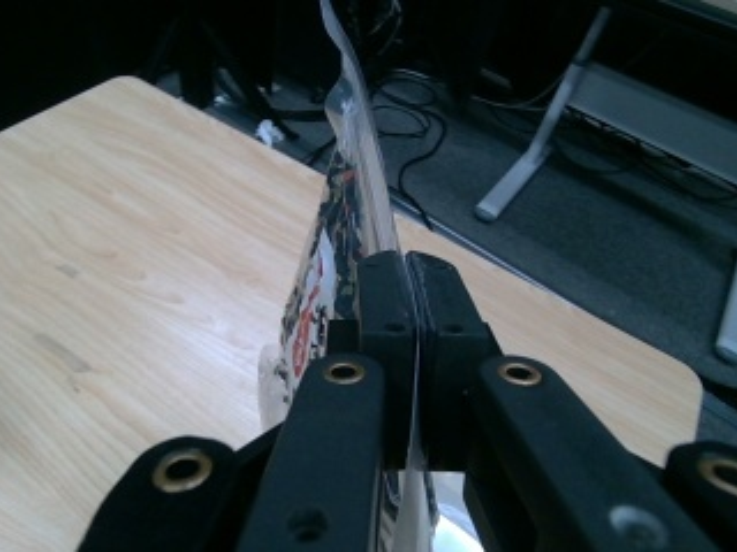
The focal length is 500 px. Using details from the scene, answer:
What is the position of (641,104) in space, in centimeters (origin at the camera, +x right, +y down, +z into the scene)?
(76.4, -48.1, 141.1)

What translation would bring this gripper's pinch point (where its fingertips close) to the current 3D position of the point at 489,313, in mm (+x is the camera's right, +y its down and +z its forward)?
(114, 30, 391)

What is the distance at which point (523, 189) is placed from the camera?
1.614 metres

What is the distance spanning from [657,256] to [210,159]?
4.587 feet

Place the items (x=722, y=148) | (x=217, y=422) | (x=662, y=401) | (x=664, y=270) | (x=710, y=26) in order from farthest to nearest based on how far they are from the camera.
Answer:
(x=664, y=270), (x=722, y=148), (x=710, y=26), (x=662, y=401), (x=217, y=422)

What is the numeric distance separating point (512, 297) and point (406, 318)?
0.457m

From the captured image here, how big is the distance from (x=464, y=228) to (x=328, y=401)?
1431 millimetres

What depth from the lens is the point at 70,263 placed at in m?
0.472

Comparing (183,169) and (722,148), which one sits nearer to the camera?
(183,169)

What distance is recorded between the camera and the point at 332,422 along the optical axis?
0.064m

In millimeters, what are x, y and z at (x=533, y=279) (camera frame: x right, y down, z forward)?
(450, 10, 1378)

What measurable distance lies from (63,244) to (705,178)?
2015 mm

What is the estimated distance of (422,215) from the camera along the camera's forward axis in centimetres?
147.3

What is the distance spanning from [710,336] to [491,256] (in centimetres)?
60.7

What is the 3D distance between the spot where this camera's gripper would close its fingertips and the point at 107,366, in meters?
0.382

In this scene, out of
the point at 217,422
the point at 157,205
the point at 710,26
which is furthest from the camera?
the point at 710,26

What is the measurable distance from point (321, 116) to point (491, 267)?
1.296m

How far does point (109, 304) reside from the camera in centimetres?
45.0

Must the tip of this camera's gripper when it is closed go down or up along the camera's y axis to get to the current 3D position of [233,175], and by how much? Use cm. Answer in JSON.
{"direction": "up", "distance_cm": 12.5}

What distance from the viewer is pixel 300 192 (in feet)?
1.887

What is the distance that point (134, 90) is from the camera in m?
0.654

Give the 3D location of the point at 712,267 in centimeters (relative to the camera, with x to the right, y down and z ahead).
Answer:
(102.8, -2.4, 150.7)

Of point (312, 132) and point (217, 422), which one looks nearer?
point (217, 422)

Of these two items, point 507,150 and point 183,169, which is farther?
point 507,150

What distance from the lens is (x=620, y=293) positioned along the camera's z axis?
4.562ft

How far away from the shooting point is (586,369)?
0.478 metres

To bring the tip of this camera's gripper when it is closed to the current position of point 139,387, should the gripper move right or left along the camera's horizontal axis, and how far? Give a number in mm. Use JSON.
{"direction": "left", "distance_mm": 196}
